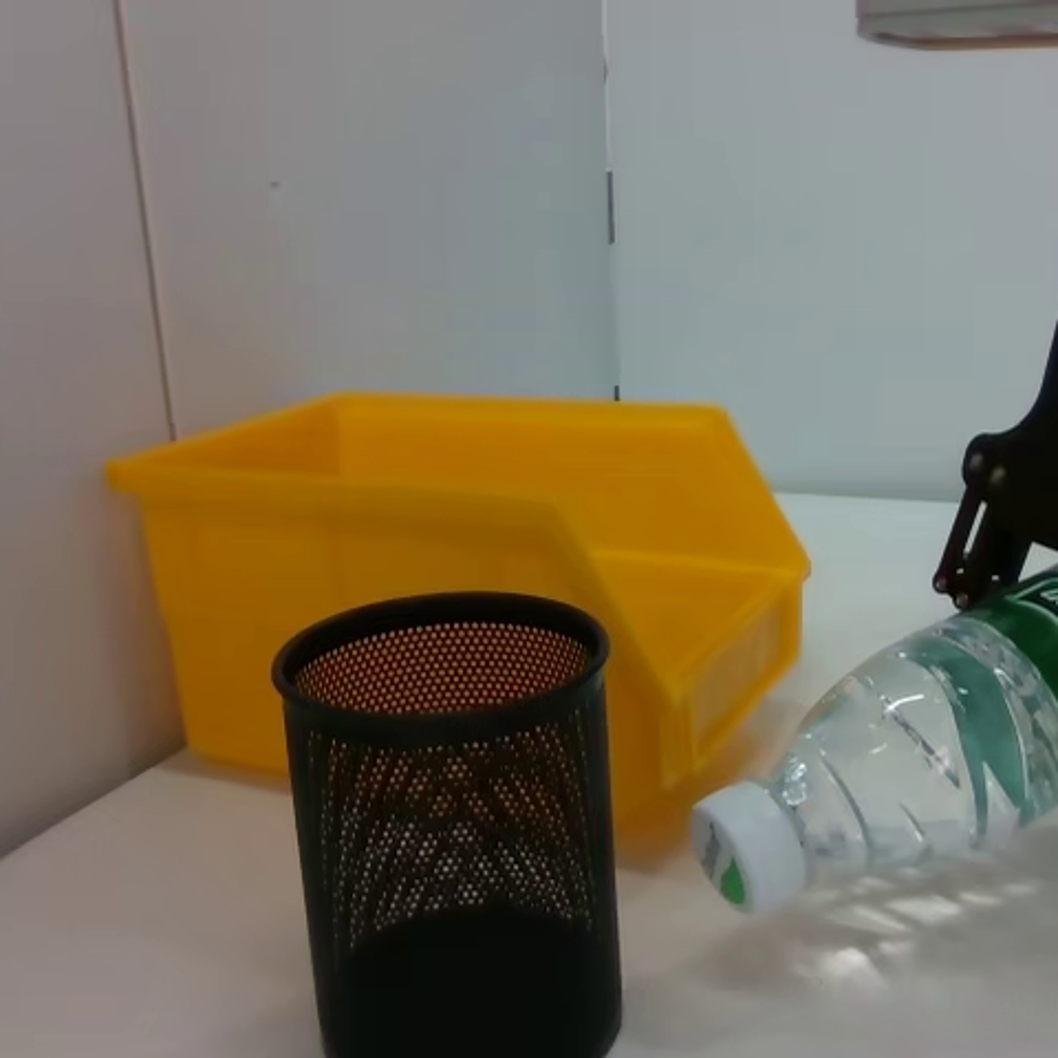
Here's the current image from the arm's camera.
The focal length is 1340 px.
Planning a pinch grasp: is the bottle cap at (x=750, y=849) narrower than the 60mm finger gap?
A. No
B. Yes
B
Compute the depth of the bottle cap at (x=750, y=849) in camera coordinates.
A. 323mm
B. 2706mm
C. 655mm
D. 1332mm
A
